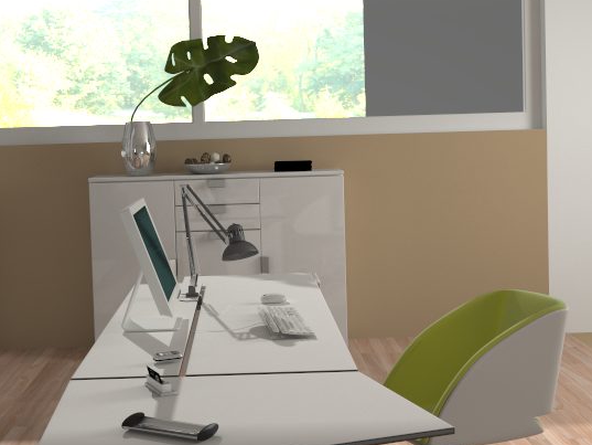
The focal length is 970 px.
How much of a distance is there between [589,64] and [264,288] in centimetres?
315

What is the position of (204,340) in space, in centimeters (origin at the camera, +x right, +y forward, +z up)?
(-30, 314, -38)

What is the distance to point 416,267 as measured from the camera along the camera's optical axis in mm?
6267

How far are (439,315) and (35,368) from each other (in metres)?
2.54

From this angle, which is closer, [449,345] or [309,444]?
[309,444]

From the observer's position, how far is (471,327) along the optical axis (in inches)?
129

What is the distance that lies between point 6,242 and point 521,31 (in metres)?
3.57

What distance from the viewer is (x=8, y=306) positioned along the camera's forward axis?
20.2 ft

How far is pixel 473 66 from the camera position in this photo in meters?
6.27

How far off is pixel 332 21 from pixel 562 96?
5.03ft

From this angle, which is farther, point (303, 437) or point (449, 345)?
point (449, 345)

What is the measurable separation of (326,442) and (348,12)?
176 inches

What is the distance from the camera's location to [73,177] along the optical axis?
6085 millimetres

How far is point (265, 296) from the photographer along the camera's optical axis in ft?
12.3

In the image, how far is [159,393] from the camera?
251cm

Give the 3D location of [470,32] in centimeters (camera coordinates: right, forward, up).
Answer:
(112, 625, 122)

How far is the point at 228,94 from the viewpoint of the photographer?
6200 mm

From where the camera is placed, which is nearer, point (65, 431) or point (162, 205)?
point (65, 431)

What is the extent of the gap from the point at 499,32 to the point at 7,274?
3.51 metres

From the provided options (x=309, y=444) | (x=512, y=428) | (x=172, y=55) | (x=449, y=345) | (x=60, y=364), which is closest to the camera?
(x=309, y=444)

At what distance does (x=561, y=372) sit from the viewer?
5368 millimetres

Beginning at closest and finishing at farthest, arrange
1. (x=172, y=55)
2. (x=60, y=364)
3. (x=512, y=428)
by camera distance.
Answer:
(x=512, y=428) → (x=60, y=364) → (x=172, y=55)

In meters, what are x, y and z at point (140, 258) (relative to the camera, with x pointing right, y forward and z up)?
(-0.50, 3.13, -0.12)
